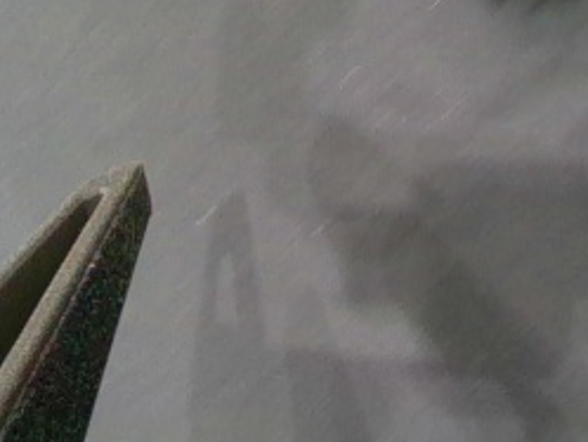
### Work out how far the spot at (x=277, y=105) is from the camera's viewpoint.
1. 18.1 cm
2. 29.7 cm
1.

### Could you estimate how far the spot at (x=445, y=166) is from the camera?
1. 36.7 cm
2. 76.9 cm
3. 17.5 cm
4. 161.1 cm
3.

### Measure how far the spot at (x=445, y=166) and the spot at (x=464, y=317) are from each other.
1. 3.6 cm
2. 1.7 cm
1.

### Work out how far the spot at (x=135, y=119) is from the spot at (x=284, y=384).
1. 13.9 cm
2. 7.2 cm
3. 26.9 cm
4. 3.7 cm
2.

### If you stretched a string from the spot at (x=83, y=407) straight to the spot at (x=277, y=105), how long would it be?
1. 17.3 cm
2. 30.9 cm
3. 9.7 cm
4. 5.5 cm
3.

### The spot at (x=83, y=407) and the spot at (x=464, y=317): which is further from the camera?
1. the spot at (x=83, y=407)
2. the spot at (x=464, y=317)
2.

